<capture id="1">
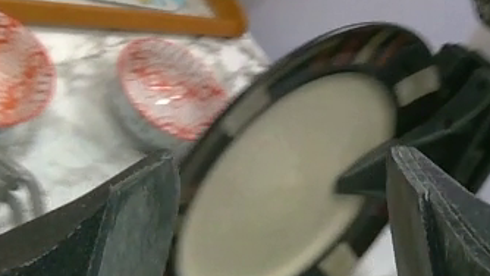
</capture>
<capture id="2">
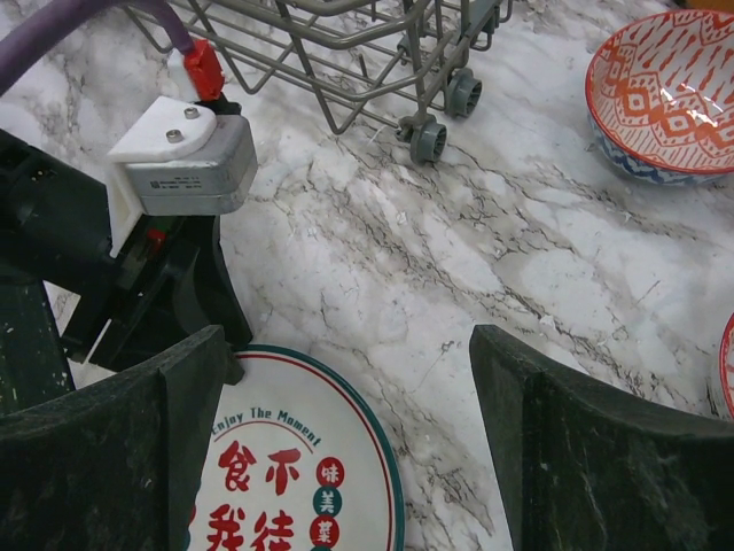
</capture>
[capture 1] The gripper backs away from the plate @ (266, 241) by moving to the right.
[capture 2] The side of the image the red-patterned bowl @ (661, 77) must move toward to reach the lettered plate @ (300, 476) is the left.
